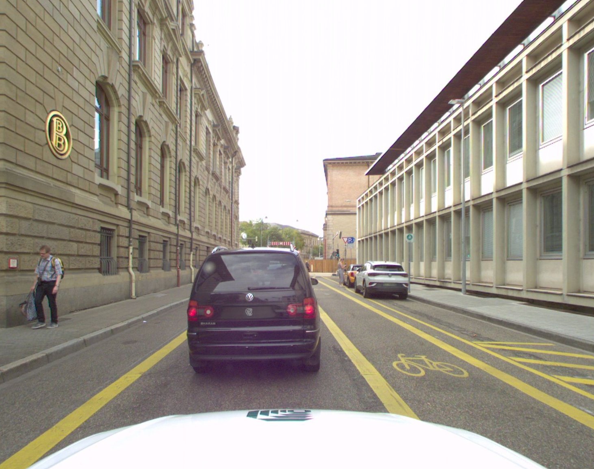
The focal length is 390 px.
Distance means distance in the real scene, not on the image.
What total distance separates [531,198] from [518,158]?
1.94 meters

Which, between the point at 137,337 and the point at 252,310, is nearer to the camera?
the point at 252,310

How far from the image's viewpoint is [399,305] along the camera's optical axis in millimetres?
14475

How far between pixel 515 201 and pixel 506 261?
2.29 m

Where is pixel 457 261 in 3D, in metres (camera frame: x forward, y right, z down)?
(19.75, 7.83, 1.37)

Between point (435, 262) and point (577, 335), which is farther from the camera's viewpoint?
point (435, 262)

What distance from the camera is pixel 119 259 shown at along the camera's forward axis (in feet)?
45.7

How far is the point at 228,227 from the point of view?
151 feet

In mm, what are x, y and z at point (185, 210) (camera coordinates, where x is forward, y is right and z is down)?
(24828, -7147, -1488)

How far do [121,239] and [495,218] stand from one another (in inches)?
567

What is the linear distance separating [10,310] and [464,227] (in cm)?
1707

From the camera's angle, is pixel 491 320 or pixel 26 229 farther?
pixel 491 320

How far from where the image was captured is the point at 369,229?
129 ft

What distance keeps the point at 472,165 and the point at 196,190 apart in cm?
1887

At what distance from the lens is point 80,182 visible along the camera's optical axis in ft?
37.2

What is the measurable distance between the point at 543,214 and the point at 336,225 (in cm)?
5133

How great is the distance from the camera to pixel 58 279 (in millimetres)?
8224

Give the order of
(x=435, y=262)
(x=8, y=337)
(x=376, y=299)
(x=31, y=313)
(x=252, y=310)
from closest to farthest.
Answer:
(x=252, y=310)
(x=8, y=337)
(x=31, y=313)
(x=376, y=299)
(x=435, y=262)

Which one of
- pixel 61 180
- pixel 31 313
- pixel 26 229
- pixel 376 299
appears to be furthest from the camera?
pixel 376 299

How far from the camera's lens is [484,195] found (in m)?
17.0

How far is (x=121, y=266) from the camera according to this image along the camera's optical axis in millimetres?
14050

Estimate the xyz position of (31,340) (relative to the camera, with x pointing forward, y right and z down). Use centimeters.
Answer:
(679, -486, 191)

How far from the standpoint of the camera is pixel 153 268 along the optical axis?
1787 centimetres
